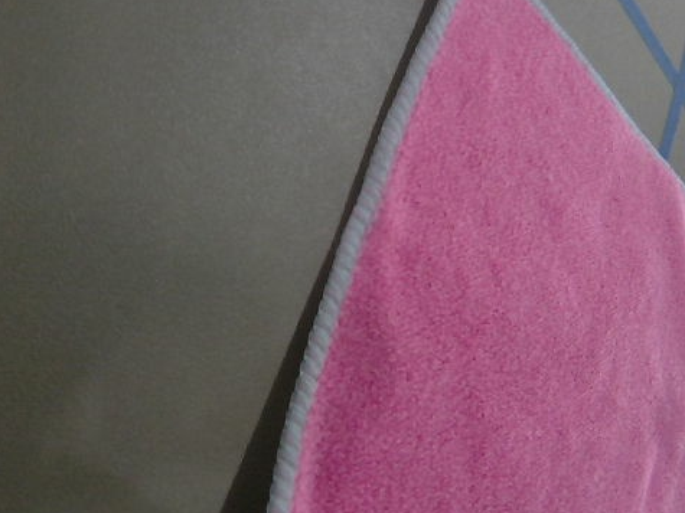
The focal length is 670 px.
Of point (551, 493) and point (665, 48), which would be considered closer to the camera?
point (551, 493)

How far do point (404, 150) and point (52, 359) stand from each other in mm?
114

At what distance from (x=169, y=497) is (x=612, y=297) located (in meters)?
0.195

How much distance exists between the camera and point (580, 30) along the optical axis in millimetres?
271

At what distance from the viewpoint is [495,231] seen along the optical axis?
226 mm

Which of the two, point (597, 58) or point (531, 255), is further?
point (597, 58)

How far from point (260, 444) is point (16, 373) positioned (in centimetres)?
6.1

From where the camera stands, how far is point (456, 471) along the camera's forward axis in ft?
0.683

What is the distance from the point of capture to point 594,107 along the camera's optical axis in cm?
27.2

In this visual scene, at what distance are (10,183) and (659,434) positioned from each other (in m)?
0.277

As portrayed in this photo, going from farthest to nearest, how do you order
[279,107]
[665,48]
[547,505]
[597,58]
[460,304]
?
[665,48]
[597,58]
[547,505]
[460,304]
[279,107]

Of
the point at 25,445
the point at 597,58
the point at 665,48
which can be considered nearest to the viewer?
the point at 25,445

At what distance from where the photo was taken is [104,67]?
14.5 cm

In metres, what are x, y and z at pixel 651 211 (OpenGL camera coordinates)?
(0.137, 0.020, -0.297)

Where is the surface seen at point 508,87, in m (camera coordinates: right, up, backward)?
(0.058, 0.060, -0.235)

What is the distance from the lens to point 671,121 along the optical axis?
0.321 meters

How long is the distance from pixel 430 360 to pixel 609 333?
0.104m

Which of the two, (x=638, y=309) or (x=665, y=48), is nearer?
(x=638, y=309)

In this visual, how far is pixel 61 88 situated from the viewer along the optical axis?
5.46 inches

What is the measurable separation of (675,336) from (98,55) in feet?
0.900

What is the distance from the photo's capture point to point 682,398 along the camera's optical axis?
310mm

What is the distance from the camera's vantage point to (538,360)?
23.9 cm

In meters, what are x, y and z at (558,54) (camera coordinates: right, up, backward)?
(0.083, 0.078, -0.257)
